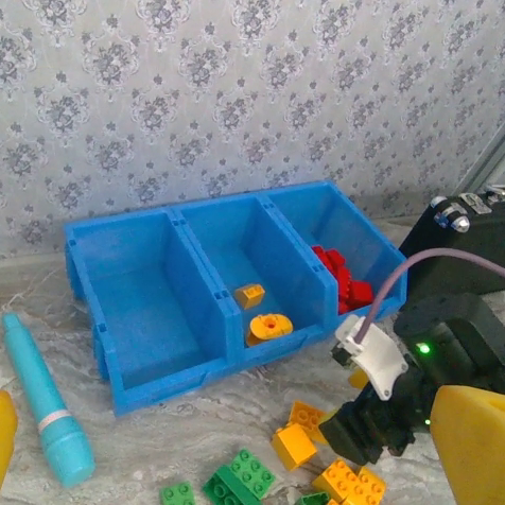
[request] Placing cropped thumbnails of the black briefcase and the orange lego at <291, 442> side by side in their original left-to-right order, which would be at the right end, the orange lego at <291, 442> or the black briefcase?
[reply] the black briefcase
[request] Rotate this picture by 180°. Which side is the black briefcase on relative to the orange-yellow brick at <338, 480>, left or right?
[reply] left
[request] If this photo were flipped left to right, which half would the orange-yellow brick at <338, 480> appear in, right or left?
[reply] left
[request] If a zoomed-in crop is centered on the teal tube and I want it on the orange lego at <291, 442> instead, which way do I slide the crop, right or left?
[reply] right
